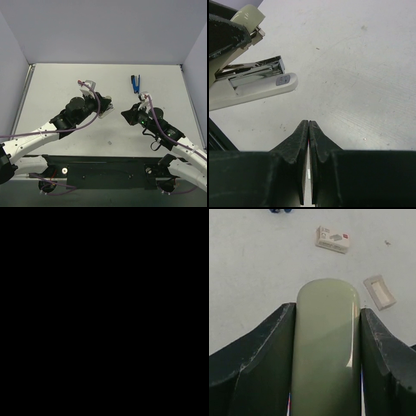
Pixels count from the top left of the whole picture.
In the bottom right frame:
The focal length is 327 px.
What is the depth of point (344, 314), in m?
0.135
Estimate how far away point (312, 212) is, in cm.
54.8
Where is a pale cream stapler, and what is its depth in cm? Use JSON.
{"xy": [326, 356], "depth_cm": 12.9}
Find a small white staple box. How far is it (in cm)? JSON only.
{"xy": [333, 237], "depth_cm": 52.0}
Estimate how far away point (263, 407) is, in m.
0.089
